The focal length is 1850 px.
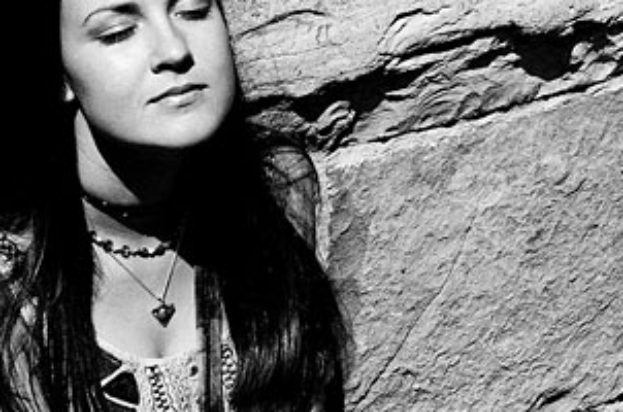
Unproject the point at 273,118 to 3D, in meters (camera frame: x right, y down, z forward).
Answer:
(-0.06, -0.14, 2.99)

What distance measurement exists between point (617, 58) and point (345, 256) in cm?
65

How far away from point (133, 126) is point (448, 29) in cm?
85

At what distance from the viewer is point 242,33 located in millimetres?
2908

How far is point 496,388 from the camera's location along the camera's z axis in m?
3.46

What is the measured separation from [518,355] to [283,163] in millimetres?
745

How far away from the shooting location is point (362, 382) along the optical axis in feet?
10.7

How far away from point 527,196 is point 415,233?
25cm

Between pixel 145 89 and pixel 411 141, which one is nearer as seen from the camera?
pixel 145 89

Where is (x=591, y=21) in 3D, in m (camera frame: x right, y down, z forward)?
(0.50, -0.33, 3.26)

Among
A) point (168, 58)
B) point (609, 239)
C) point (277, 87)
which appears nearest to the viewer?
point (168, 58)

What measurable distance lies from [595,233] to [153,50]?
132 cm

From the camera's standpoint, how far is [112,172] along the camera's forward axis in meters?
2.55

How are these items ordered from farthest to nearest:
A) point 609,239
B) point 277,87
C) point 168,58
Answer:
1. point 609,239
2. point 277,87
3. point 168,58

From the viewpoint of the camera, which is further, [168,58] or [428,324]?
[428,324]

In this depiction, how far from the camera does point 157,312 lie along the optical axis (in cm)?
260

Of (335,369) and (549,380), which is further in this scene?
(549,380)

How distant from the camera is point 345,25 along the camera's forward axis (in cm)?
300

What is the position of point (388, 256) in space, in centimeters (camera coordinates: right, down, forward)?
(13, 9, 320)

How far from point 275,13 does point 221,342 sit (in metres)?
0.59

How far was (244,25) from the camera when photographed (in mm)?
2906

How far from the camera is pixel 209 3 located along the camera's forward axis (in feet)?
8.06

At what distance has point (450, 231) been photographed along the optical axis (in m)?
3.26
